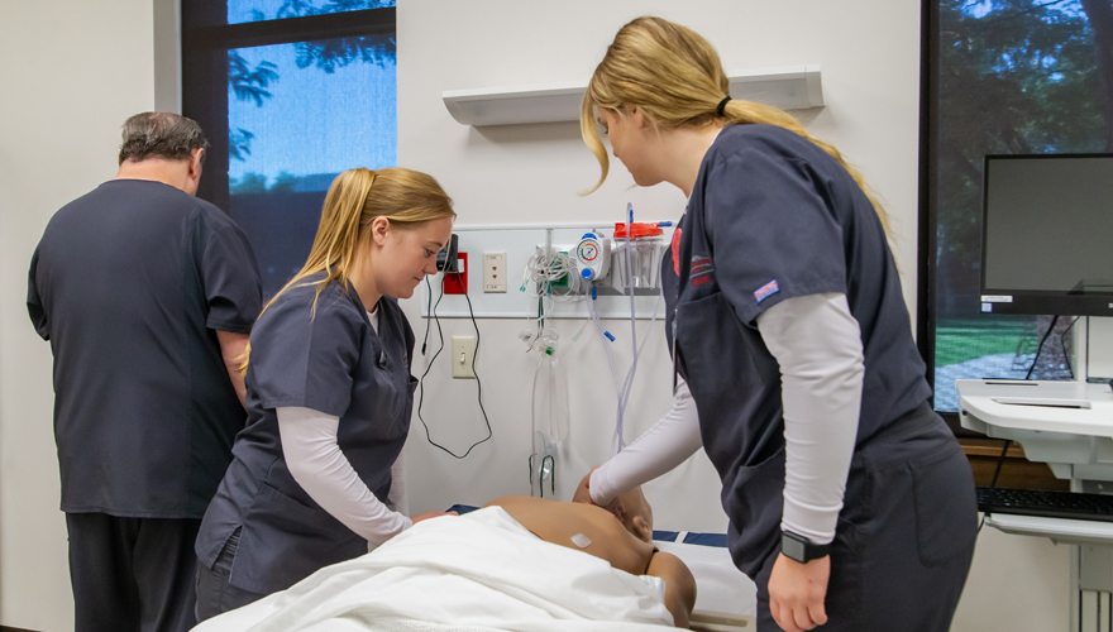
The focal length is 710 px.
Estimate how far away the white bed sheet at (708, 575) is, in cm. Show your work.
Opposite edges: (654, 531), (754, 618)
True size ≈ 28.8 cm
Size in the image = sqrt((754 - 654)^2 + (618 - 531)^2) = 133 px
Distance from the camera = focal length * true size / size in the image = 710 * 28.8 / 133 = 153.7 cm
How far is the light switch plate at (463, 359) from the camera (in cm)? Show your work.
Opposite edges: (463, 335), (462, 378)
True size ≈ 12.9 cm
Size in the image = sqrt((463 - 462)^2 + (378 - 335)^2) = 43 px
Distance from the camera = focal length * true size / size in the image = 710 * 12.9 / 43 = 213.0 cm
